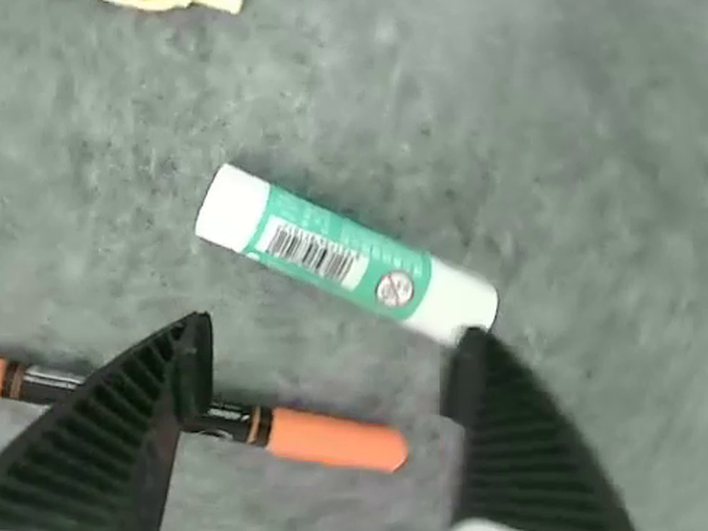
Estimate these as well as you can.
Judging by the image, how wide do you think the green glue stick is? 19mm.
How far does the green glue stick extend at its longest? 83mm.
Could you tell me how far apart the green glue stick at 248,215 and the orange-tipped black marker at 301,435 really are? 65mm.
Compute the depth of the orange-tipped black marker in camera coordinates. 181mm.
